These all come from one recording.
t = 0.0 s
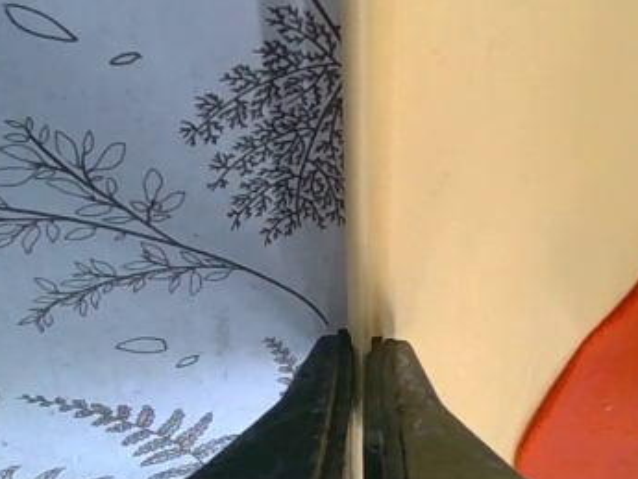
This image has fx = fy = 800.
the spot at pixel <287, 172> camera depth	127 mm
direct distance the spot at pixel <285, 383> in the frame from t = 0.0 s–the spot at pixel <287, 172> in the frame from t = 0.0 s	49 mm
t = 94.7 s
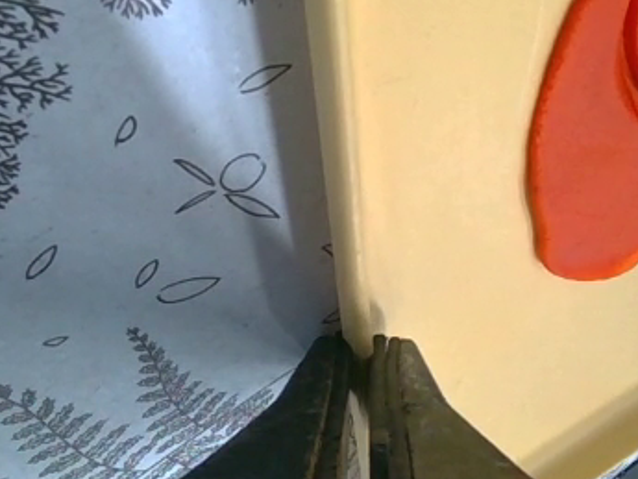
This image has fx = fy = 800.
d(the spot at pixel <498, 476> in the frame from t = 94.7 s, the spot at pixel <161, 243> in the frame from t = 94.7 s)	59 mm
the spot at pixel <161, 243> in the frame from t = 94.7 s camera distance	115 mm
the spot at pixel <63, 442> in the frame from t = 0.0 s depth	151 mm
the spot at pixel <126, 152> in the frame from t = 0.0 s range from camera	118 mm
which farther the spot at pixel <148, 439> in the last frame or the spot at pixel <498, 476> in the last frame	The spot at pixel <148, 439> in the last frame
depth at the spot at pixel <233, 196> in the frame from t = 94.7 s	117 mm
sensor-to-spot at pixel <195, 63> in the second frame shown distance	101 mm
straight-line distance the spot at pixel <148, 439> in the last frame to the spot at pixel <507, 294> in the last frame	78 mm
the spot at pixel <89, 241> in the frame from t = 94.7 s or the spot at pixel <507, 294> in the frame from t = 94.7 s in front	The spot at pixel <89, 241> in the frame from t = 94.7 s
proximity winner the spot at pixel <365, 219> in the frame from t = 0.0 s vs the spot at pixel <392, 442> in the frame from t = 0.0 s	The spot at pixel <392, 442> in the frame from t = 0.0 s
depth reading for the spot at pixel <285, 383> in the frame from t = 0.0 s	157 mm
